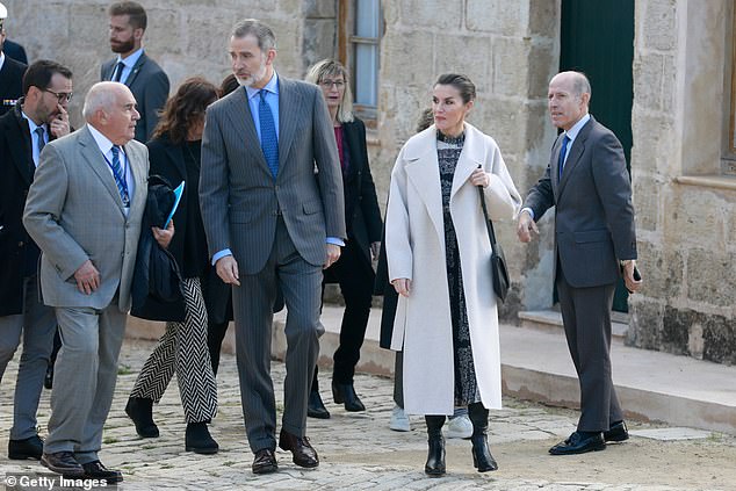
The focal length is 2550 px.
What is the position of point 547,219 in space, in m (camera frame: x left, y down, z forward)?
(-1.20, -0.17, 16.97)

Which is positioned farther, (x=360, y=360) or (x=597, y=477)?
(x=360, y=360)

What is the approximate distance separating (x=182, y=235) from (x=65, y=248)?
5.63ft

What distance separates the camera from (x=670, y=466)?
481 inches

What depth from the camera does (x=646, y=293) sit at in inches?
617

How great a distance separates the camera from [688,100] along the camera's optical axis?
1512cm

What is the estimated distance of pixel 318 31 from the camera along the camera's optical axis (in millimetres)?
19082

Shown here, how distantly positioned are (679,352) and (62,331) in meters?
5.21

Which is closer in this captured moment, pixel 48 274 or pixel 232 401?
pixel 48 274

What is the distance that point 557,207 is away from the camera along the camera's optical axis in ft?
42.3

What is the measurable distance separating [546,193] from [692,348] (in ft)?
8.51

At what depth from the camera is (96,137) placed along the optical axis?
11.5 metres

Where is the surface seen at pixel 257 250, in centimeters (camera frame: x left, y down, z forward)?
(51, 2, 1182)

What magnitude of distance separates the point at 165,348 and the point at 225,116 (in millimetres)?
1662

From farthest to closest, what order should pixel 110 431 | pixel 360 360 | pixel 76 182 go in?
pixel 360 360
pixel 110 431
pixel 76 182

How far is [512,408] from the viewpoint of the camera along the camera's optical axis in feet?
47.9

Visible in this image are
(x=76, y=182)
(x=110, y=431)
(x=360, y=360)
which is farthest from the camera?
(x=360, y=360)

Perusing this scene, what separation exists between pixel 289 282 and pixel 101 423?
1.09 meters

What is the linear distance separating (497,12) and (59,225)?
20.2ft

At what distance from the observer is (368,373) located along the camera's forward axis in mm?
16313

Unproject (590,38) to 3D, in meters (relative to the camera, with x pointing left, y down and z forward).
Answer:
(-1.45, -1.35, 16.62)

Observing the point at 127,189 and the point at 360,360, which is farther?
the point at 360,360

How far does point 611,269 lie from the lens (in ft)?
41.4
